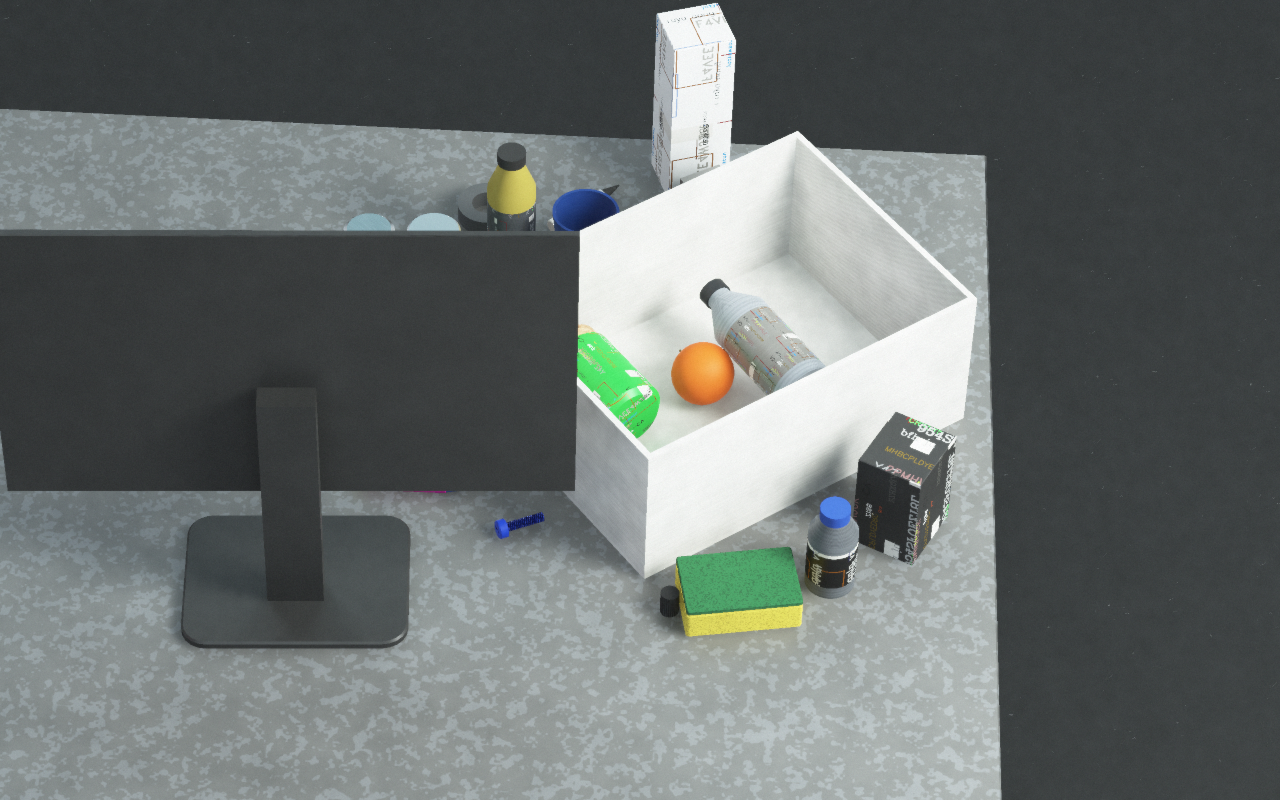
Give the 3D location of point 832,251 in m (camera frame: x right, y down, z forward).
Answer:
(0.201, -0.155, 4.287)

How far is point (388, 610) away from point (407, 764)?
18.6 centimetres

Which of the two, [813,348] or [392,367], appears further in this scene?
[813,348]

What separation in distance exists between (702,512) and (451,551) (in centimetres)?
25.3

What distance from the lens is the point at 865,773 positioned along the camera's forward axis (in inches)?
152.64

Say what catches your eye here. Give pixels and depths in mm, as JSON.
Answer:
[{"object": "monitor", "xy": [290, 397], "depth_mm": 3815}, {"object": "box", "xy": [904, 487], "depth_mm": 3995}]

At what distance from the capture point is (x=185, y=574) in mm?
4020

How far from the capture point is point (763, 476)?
159.73 inches

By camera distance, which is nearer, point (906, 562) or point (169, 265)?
point (169, 265)

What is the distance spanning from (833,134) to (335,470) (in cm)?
174.0

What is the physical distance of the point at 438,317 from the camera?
376.5 cm

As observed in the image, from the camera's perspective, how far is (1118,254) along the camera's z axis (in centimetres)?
535.3

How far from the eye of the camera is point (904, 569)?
406.1 centimetres

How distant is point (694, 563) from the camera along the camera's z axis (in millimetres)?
4009

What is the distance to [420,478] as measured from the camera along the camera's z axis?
391.8cm

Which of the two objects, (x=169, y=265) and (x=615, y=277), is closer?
(x=169, y=265)

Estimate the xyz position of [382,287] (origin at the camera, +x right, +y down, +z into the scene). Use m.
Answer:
(-0.234, -0.102, 3.736)

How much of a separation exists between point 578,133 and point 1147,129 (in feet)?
2.513
